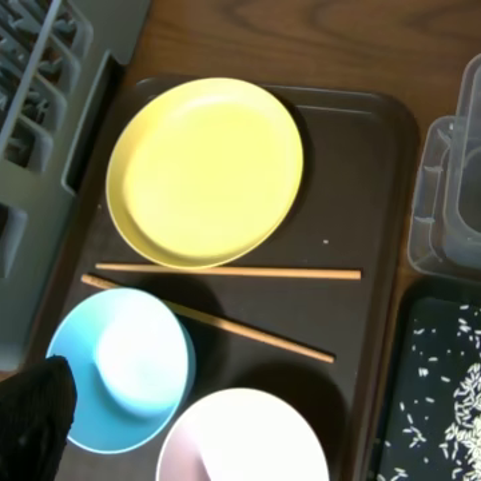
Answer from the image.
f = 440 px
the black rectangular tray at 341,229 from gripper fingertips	28.3 centimetres.
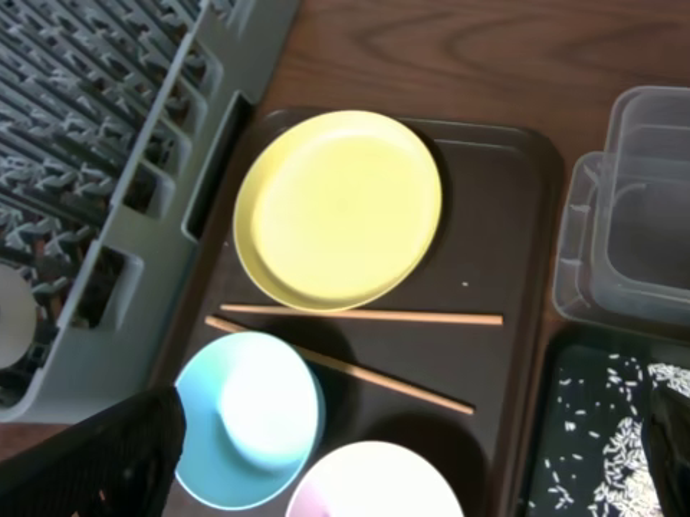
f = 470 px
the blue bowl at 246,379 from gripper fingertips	31.4 centimetres.
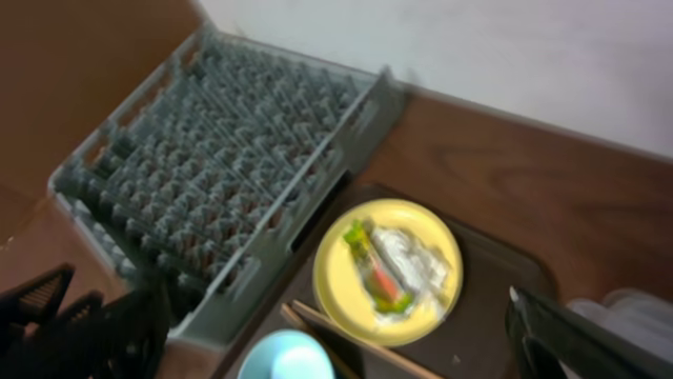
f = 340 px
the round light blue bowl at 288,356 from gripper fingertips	37.1 centimetres.
